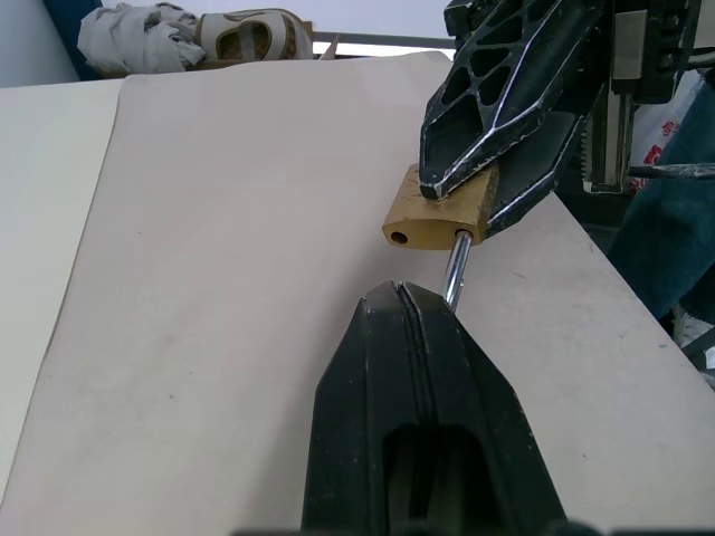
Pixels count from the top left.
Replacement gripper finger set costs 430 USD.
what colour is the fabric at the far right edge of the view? It's blue.
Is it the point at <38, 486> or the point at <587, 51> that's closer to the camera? The point at <587, 51>
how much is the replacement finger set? 430 USD
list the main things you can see Gripper jaws, a padlock, a tabletop, a shoe and some bundled cloth.
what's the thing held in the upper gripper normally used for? locking things shut
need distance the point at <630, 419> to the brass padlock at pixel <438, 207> 20.4 centimetres
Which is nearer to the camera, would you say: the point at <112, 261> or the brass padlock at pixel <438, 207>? The brass padlock at pixel <438, 207>
